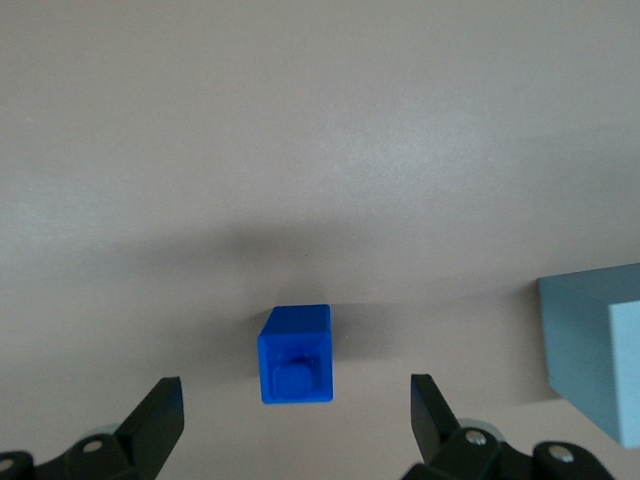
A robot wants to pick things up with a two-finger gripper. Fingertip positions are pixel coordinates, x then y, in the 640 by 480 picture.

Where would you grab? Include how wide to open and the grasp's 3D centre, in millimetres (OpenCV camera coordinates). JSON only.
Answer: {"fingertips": [[248, 357], [348, 355]], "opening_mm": 68, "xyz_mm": [-18, 79, 263]}

